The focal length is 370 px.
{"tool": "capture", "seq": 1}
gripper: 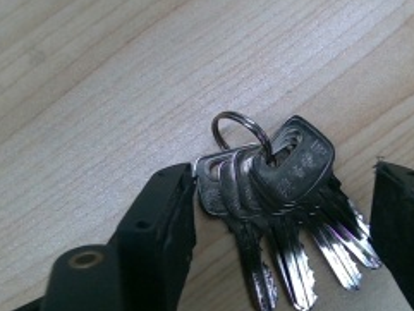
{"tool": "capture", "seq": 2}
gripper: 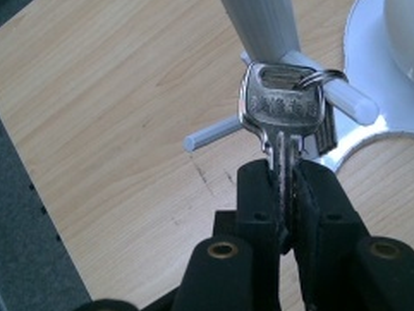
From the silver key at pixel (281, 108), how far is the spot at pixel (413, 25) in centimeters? Approx. 16.7 centimetres
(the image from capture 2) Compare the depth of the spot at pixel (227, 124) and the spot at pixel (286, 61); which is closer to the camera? The spot at pixel (286, 61)
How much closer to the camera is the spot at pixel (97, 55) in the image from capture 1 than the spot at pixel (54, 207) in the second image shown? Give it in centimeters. 25.5 centimetres
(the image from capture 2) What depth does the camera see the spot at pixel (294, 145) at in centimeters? Approx. 10.0 centimetres
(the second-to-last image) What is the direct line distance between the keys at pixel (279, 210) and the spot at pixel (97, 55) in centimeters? Approx. 7.5 centimetres
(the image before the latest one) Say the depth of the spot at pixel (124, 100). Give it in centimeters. Approx. 12.1 centimetres
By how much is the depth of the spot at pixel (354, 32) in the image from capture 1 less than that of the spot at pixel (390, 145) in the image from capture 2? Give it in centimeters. 17.5 centimetres
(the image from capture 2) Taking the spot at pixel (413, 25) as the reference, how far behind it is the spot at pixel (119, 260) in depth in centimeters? Approx. 13.0 centimetres
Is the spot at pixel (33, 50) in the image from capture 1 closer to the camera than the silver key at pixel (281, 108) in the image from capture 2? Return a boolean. False
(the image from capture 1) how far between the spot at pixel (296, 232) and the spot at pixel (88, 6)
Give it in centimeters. Approx. 9.8 centimetres
